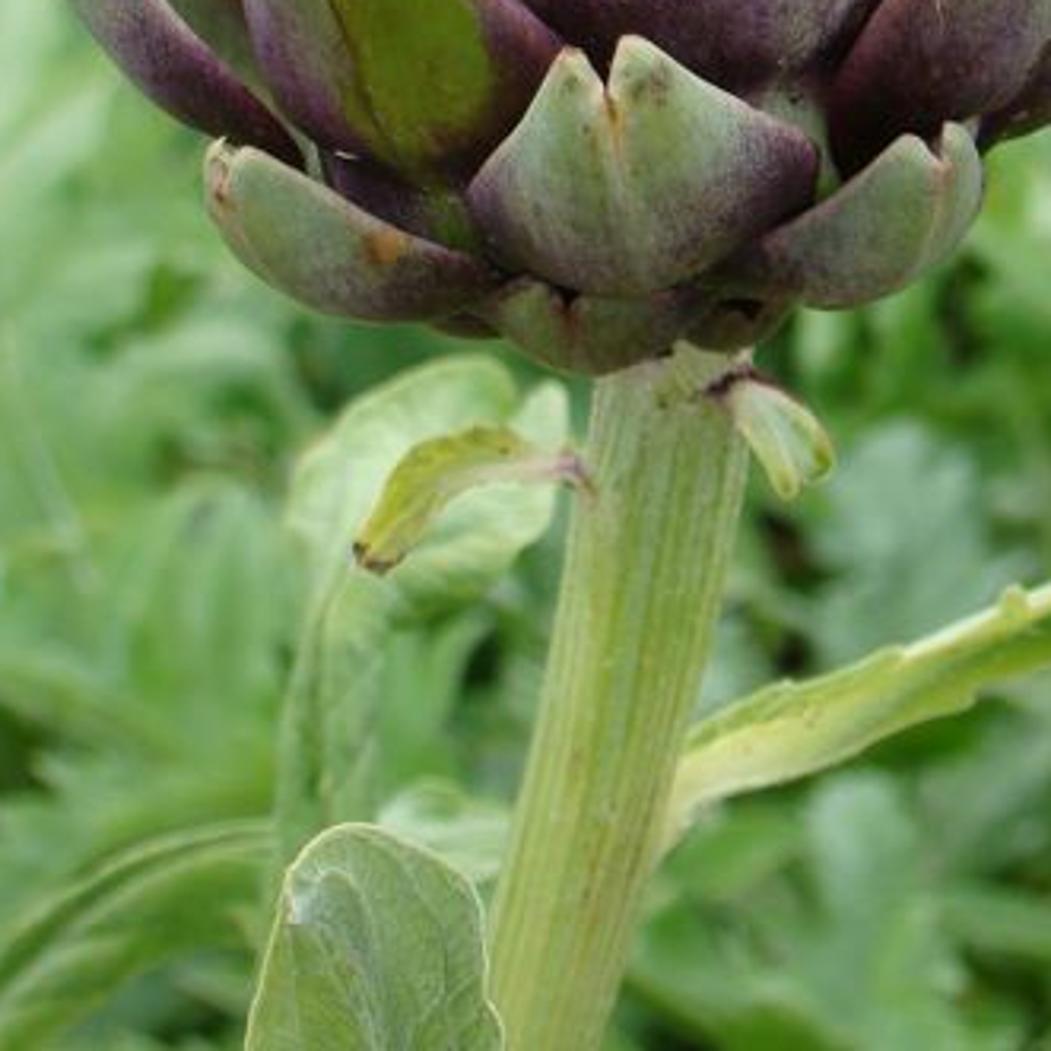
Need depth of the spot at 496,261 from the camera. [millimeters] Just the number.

398

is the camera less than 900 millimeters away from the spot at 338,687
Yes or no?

Yes.

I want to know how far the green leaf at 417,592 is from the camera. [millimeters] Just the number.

468

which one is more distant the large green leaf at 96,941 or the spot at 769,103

large green leaf at 96,941

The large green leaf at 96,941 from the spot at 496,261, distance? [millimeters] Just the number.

121

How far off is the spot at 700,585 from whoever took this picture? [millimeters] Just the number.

426

